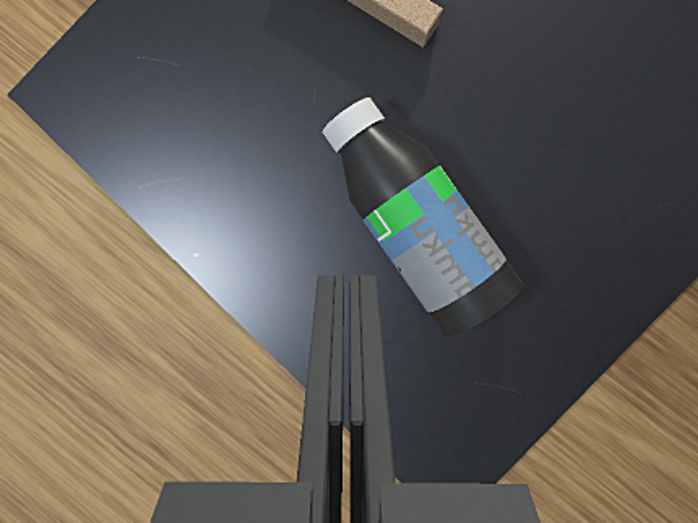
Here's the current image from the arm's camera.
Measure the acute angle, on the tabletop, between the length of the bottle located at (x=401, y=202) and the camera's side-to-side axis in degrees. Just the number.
55

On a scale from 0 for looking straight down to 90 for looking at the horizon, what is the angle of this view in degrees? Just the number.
3

